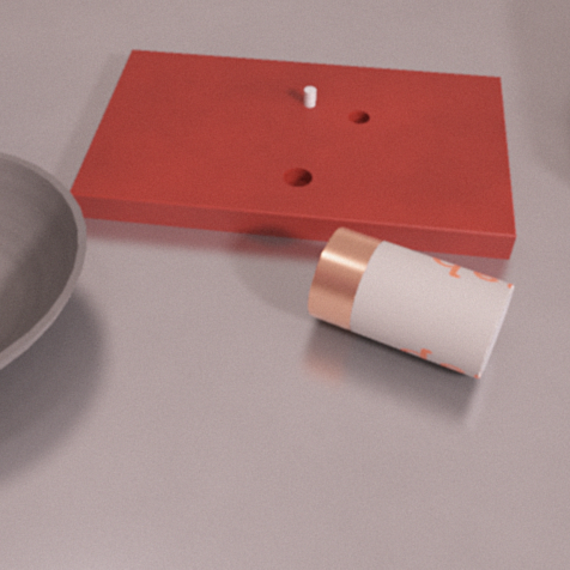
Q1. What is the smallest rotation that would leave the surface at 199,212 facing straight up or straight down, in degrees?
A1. around 89 deg

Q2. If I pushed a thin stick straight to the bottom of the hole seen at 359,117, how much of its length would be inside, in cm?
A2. around 0.5cm

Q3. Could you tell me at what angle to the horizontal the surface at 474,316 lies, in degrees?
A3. around 35 deg

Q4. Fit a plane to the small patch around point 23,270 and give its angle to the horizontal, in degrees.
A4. around 28 deg

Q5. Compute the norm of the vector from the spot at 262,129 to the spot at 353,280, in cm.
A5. around 10.9cm

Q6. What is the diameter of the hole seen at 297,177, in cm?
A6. around 1.2cm

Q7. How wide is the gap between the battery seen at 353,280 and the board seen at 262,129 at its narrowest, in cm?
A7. around 1.7cm

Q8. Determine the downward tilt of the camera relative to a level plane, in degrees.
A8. around 47 deg

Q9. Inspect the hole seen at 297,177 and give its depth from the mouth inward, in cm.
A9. around 0.6cm

